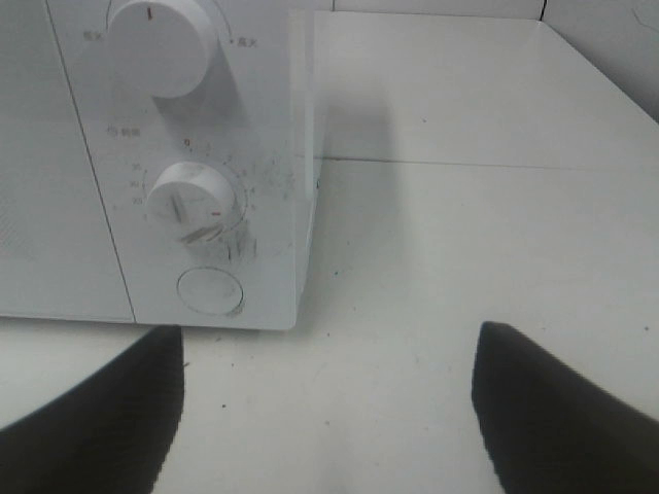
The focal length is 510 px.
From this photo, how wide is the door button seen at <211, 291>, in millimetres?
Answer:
35 mm
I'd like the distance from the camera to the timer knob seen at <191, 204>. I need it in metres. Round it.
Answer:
0.23 m
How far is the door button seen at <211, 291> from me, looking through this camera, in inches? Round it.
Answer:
11 in
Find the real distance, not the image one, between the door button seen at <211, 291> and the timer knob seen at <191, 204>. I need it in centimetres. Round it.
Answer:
7 cm
